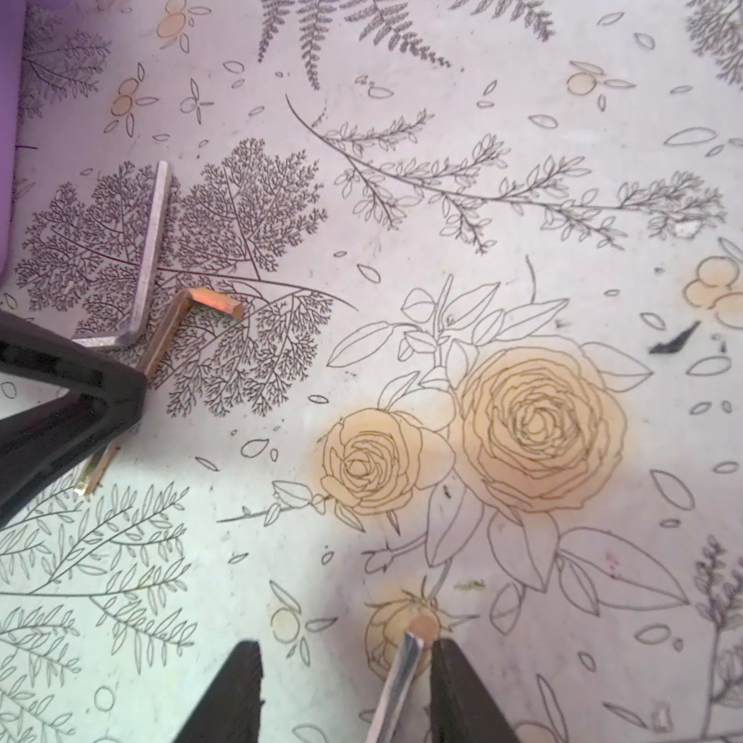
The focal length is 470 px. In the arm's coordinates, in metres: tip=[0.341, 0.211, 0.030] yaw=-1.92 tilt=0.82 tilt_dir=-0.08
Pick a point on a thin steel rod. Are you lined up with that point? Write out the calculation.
Thin steel rod: at (388, 710)
Going straight down, the gripper lands at: (360, 653)
Offset right in the image: about 0.006 m
Offset up in the image: about -0.012 m
Image right, in the arm's axes = (cos(yaw), sin(yaw)) = (cos(-1.92), sin(-1.92)) = (-0.342, -0.940)
Image up, in the arm's axes = (-sin(yaw), cos(yaw)) = (0.940, -0.342)
Move = offset right * image right + offset up * image up = 0.006 * (-0.342, -0.940) + (-0.012) * (0.940, -0.342) = (-0.013, -0.002) m
New position = tip + move = (0.341, 0.211) + (-0.013, -0.002) = (0.328, 0.209) m
Length of the move = sqrt((-0.013)^2 + (-0.002)^2) = 0.013 m
Lined up (within 0.02 m)? 0.013 < 0.02, so yes
